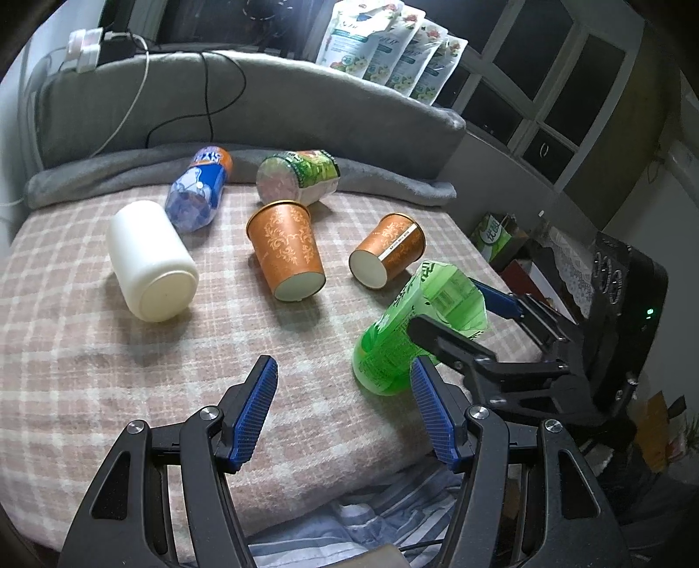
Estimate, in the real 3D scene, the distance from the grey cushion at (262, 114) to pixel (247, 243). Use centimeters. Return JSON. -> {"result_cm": 22}
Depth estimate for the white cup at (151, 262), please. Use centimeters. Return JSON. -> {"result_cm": 16}
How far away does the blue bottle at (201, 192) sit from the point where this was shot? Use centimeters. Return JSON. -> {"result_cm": 24}
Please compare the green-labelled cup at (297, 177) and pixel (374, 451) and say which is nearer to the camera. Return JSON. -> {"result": "pixel (374, 451)"}
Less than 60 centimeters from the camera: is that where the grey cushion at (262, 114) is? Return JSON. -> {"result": true}
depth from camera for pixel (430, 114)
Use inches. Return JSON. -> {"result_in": 17}
